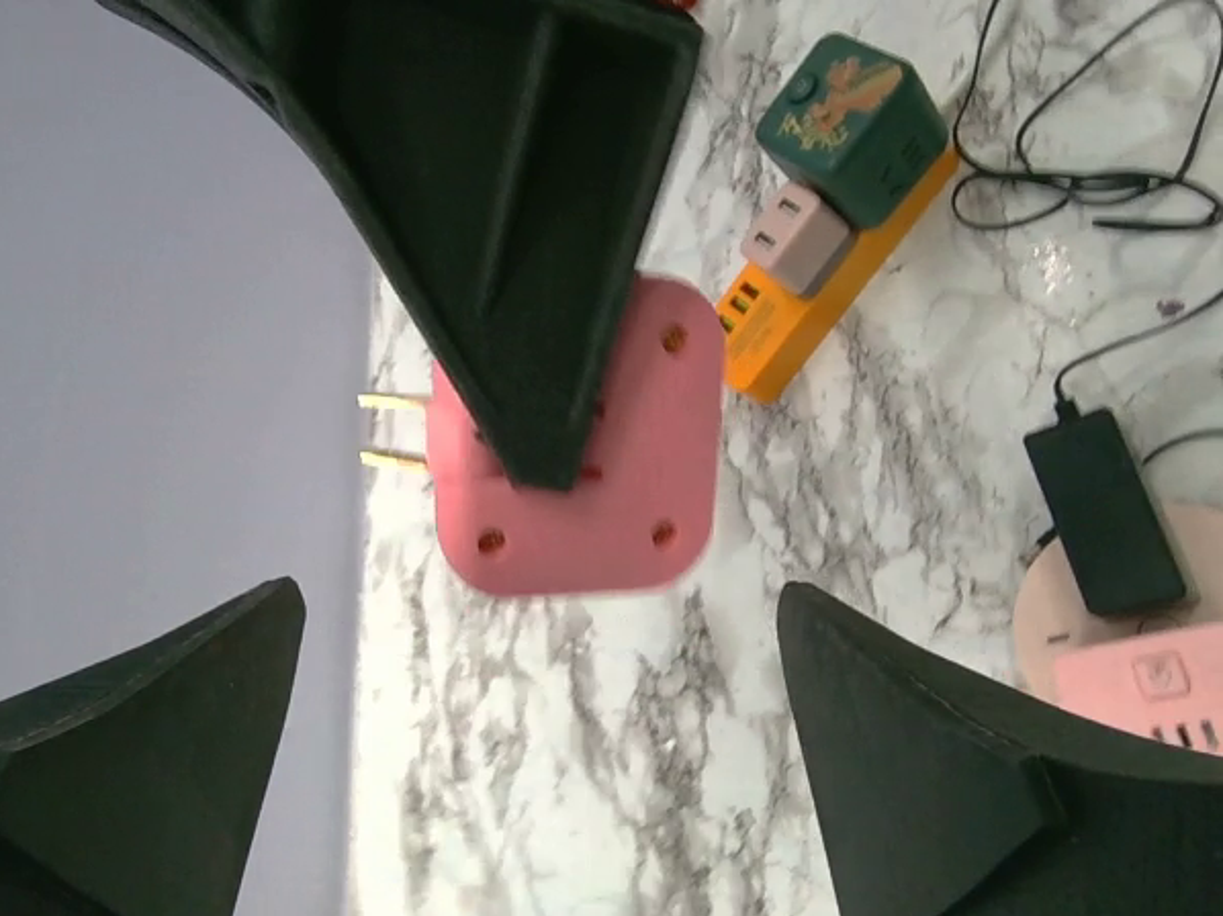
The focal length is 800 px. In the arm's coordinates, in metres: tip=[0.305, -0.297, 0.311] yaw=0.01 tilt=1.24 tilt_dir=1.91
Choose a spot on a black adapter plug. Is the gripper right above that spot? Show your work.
Black adapter plug: pixel (1111, 532)
Going straight down, the gripper lands at: (1000, 654)
Offset right in the picture: about 0.059 m
Offset up in the picture: about 0.037 m
Picture right, in the arm's axes = (cos(yaw), sin(yaw)) = (cos(0.01), sin(0.01)) = (1.000, 0.010)
Picture up, in the arm's axes = (-sin(yaw), cos(yaw)) = (-0.010, 1.000)
Move = offset right * picture right + offset up * picture up = 0.059 * (1.000, 0.010) + 0.037 * (-0.010, 1.000) = (0.059, 0.038) m
New position = tip + move = (0.305, -0.297) + (0.059, 0.038) = (0.364, -0.259) m
Distance to move = sqrt(0.059^2 + 0.038^2) = 0.070 m
Lined up (within 0.02 m)? 0.070 >= 0.02, so no
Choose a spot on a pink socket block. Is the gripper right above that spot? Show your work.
Pink socket block: pixel (630, 530)
Going straight down, the gripper lands at: (1000, 654)
Offset right in the picture: about 0.004 m
Offset up in the picture: about 0.017 m
Picture right, in the arm's axes = (cos(yaw), sin(yaw)) = (cos(0.01), sin(0.01)) = (1.000, 0.010)
Picture up, in the arm's axes = (-sin(yaw), cos(yaw)) = (-0.010, 1.000)
Move = offset right * picture right + offset up * picture up = 0.004 * (1.000, 0.010) + 0.017 * (-0.010, 1.000) = (0.004, 0.017) m
New position = tip + move = (0.305, -0.297) + (0.004, 0.017) = (0.309, -0.280) m
Distance to move = sqrt(0.004^2 + 0.017^2) = 0.017 m
Lined up (within 0.02 m)? 0.017 < 0.02, so yes
